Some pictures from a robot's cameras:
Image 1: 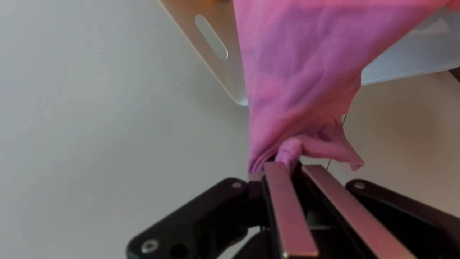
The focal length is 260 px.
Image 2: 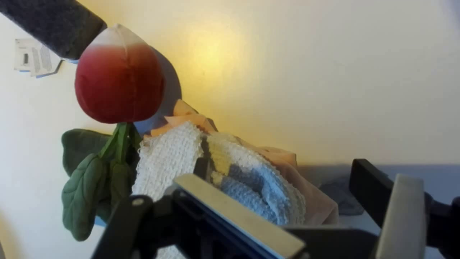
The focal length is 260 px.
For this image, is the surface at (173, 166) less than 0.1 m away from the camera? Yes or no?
No.
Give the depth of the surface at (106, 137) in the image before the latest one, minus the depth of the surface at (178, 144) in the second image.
0.412 m.
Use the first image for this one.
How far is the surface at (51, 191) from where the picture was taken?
0.597 m.
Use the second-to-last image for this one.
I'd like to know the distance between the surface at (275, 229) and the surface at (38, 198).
0.681 m.
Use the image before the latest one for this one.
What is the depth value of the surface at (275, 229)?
0.086 m.
